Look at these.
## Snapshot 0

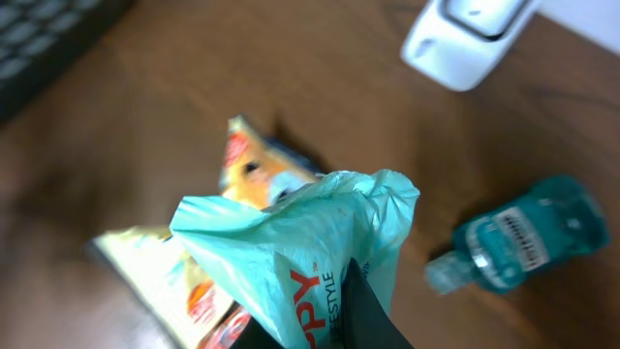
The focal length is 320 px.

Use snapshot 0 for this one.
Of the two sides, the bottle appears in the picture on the right.
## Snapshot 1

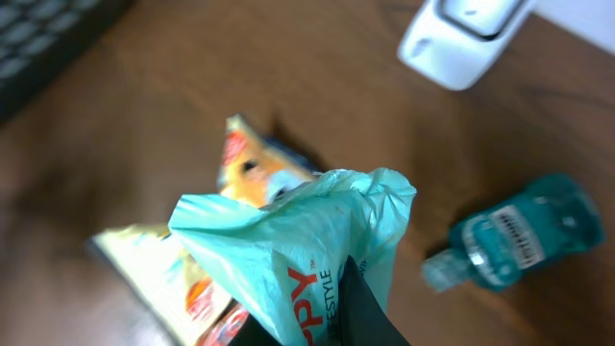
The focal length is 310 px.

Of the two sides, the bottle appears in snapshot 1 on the right.
